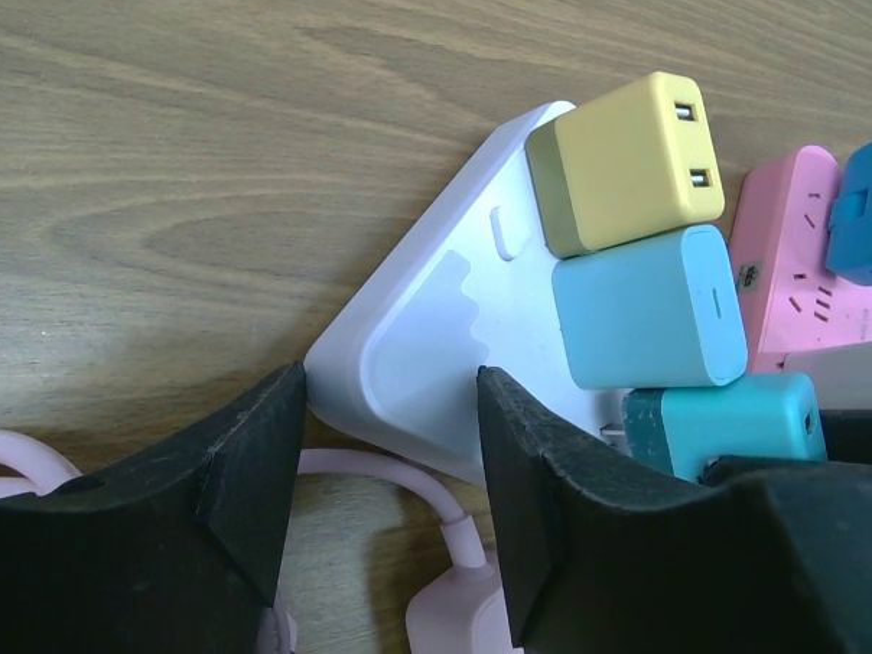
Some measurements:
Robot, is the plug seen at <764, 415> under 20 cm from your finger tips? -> yes
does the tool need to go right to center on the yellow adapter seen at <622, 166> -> yes
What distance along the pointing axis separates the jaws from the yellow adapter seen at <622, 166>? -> 4.2 cm
